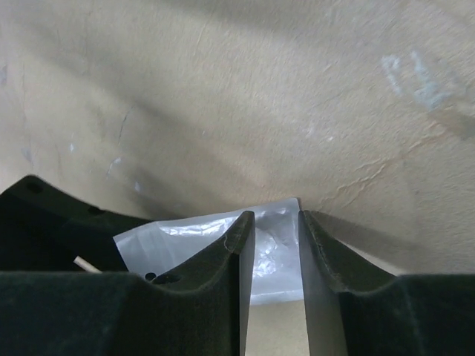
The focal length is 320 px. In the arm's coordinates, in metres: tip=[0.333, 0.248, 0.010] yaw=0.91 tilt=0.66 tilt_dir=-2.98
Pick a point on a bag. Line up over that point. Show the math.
Bag: at (279, 248)
Spot straight below the gripper: (282, 210)
Offset right in the image ≈ -0.001 m
Offset up in the image ≈ -0.023 m
Image right, in the arm's axes = (cos(yaw), sin(yaw)) = (cos(0.91), sin(0.91)) = (0.614, 0.790)
Image up, in the arm's axes = (-sin(yaw), cos(yaw)) = (-0.790, 0.614)
Move = offset right × image right + offset up × image up = -0.001 × (0.614, 0.790) + (-0.023) × (-0.790, 0.614) = (0.018, -0.015) m
Goal = tip + move = (0.333, 0.248) + (0.018, -0.015) = (0.351, 0.233) m
Distance to move = √(0.018² + (-0.015)²) = 0.023 m
Lined up before the move (within 0.02 m)? 0.023 ≥ 0.02, so no
